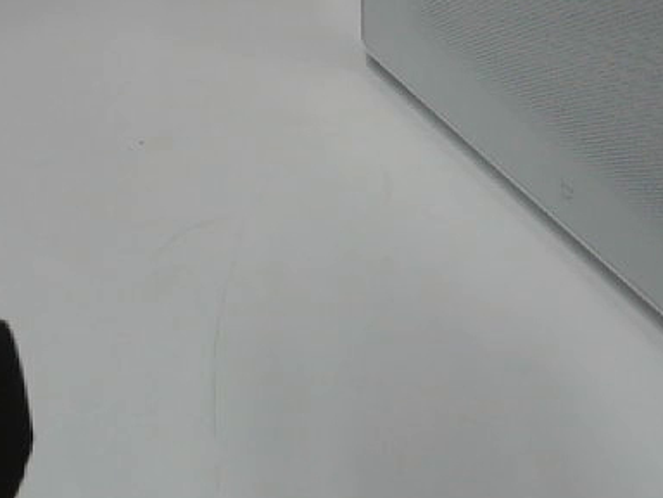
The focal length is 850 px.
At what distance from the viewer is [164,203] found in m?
0.48

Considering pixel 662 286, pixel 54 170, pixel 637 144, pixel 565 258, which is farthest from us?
pixel 54 170

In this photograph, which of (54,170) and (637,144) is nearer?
(637,144)

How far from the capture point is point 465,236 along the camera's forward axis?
17.88 inches

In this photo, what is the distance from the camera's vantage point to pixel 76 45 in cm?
56.8

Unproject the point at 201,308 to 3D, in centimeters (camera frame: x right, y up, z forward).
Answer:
(-6.5, -3.0, 43.5)

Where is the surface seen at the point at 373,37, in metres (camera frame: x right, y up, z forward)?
(0.026, 0.132, 0.523)

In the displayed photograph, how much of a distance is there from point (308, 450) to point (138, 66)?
0.952ft

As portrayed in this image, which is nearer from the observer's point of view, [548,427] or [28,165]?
[548,427]

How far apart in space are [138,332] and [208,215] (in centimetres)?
7.9

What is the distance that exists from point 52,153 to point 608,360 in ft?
1.09

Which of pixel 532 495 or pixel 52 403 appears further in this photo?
pixel 52 403

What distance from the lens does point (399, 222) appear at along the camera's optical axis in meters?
0.46

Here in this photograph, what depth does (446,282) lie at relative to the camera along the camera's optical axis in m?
0.44

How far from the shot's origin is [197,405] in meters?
0.40

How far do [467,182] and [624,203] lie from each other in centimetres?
10.3

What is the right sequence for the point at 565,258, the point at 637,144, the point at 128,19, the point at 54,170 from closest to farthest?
the point at 637,144 → the point at 565,258 → the point at 54,170 → the point at 128,19

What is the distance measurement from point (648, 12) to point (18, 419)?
0.942 ft

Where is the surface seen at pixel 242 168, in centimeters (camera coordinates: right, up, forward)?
(-5.1, 4.7, 49.2)

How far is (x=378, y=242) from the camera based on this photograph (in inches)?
17.87

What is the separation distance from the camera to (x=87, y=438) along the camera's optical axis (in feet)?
1.30

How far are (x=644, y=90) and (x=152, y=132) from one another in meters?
0.29

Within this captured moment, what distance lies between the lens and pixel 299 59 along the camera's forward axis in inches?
21.65
